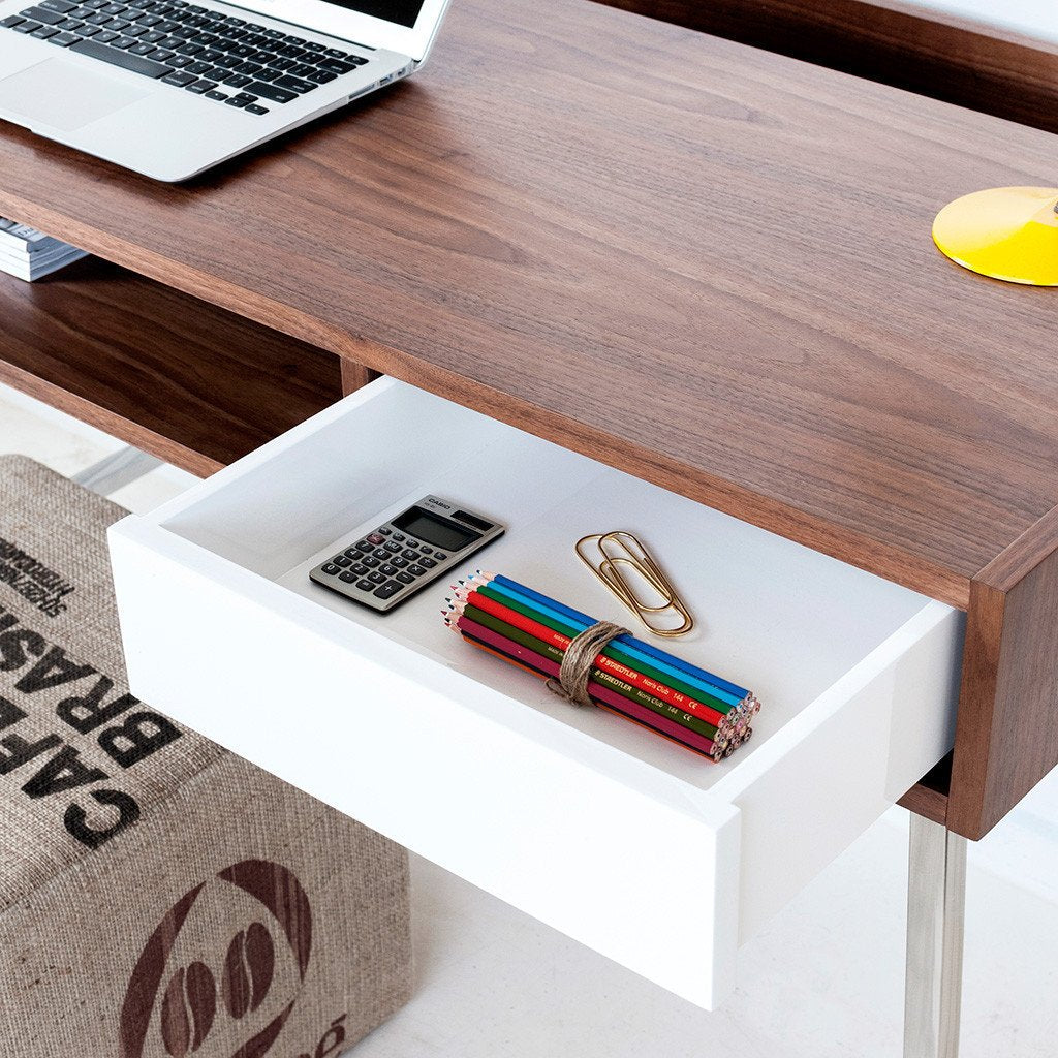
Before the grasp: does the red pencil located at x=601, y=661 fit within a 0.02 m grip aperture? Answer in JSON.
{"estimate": true}
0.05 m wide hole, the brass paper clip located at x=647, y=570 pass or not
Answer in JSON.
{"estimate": true}
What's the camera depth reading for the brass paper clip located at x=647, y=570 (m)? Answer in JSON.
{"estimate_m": 1.34}
